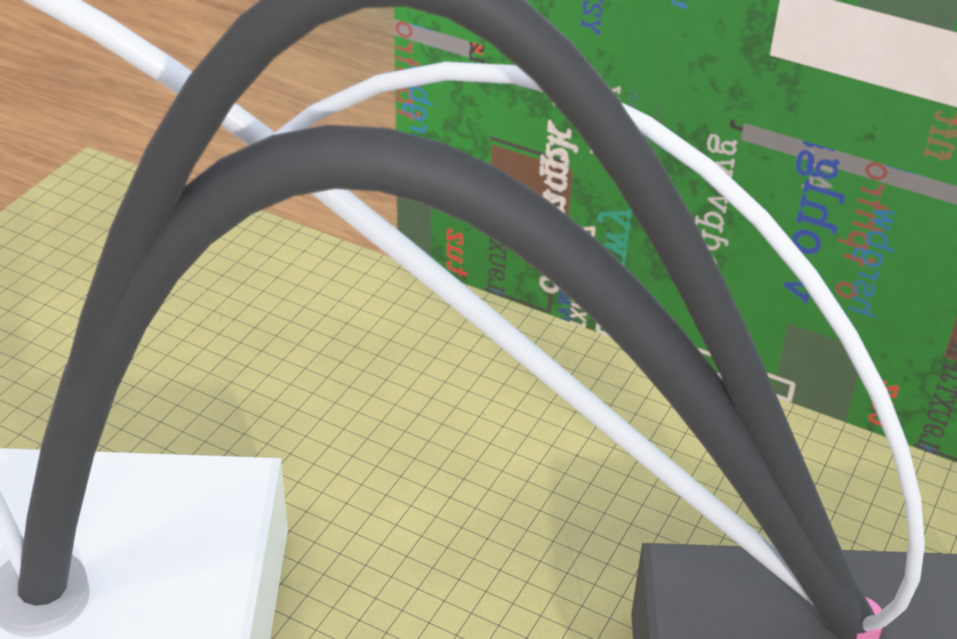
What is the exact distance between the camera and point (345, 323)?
0.521 m

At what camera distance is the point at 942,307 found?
2.525 ft

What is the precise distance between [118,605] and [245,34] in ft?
0.619

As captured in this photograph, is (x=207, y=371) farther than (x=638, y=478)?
Yes

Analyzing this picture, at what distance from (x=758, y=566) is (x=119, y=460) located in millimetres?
186

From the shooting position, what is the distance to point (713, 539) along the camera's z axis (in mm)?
449

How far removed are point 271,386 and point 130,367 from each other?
0.051 metres

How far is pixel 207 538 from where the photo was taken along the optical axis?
0.397 m

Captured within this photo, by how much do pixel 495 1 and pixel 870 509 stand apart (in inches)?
10.78

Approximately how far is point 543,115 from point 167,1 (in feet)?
4.290

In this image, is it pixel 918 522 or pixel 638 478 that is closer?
pixel 918 522

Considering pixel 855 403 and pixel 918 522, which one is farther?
pixel 855 403

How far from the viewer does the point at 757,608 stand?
15.12 inches

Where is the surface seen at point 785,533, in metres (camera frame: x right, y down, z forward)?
(0.074, 0.051, 0.343)

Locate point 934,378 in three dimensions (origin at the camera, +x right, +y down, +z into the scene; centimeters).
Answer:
(25.5, 3.3, 79.9)

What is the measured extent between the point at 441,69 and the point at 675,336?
2.98 inches

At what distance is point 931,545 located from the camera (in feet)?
1.474

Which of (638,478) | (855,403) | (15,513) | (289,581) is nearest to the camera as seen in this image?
(15,513)

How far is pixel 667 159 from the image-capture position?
0.800m

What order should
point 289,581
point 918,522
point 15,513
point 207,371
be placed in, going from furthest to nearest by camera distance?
point 207,371 → point 289,581 → point 15,513 → point 918,522

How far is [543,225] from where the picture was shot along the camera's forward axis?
0.919 feet

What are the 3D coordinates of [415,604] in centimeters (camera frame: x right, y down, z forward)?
(-1.9, 8.5, 42.7)

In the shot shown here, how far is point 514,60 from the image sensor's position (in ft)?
0.827
